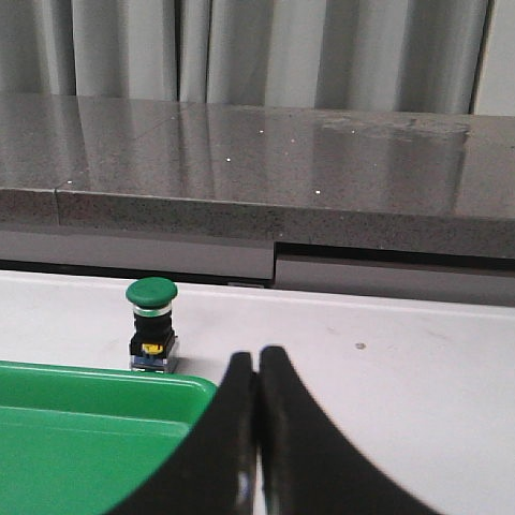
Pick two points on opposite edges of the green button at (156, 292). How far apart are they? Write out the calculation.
Actual span ≈ 3.7 cm
Edges: (126, 292), (176, 292)
Span in pixels = 176 - 126 = 50 px
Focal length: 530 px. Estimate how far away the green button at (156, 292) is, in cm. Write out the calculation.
Distance = focal length × actual span / span in pixels = 530 × 3.7 / 50 = 39.2 cm
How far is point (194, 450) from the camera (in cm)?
7.6
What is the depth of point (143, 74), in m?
0.997
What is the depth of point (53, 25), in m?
0.974
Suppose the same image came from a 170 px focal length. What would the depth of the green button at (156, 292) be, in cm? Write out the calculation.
Distance = focal length × actual span / span in pixels = 170 × 3.7 / 50 = 12.6 cm
